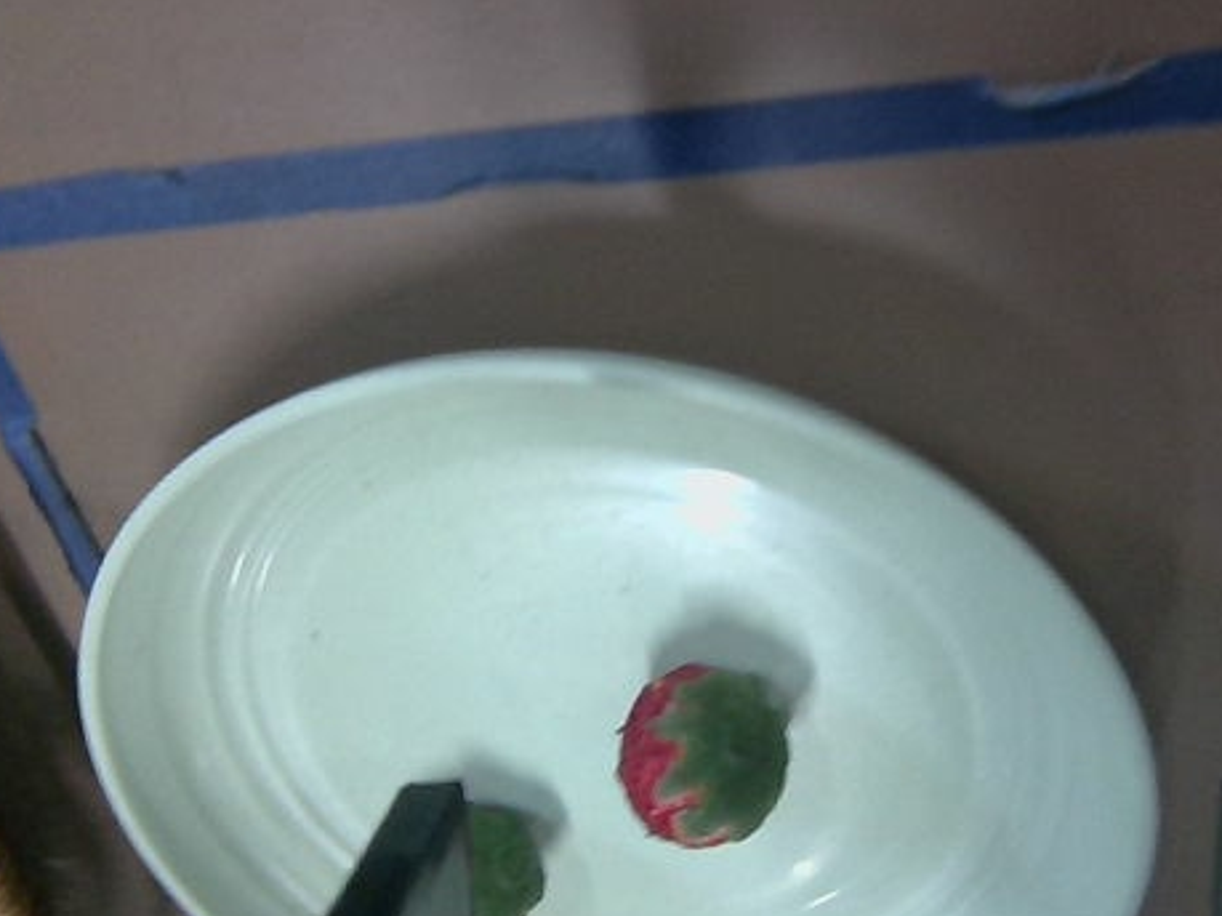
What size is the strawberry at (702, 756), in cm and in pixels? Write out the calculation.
Physical size ≈ 3.1 cm
Edge pixels: (702, 667), (702, 845)
Size in pixels = 845 - 667 = 178 px
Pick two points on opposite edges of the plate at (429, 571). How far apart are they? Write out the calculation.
Physical size ≈ 18.9 cm
Edge pixels: (86, 635), (1150, 838)
Size in pixels = √((1150 - 86)² + (838 - 635)²) = 1083 px
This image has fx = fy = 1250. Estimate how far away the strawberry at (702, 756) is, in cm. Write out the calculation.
Distance = focal length × physical size / size in pixels = 1250 × 3.1 / 178 = 21.8 cm
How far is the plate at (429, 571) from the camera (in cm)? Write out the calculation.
Distance = focal length × physical size / size in pixels = 1250 × 18.9 / 1083 = 21.8 cm
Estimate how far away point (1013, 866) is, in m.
0.242
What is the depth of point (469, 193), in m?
0.187
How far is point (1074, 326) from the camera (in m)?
0.187
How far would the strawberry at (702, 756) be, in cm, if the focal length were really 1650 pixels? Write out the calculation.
Distance = focal length × physical size / size in pixels = 1650 × 3.1 / 178 = 28.7 cm
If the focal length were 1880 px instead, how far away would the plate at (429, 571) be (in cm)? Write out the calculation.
Distance = focal length × physical size / size in pixels = 1880 × 18.9 / 1083 = 32.8 cm
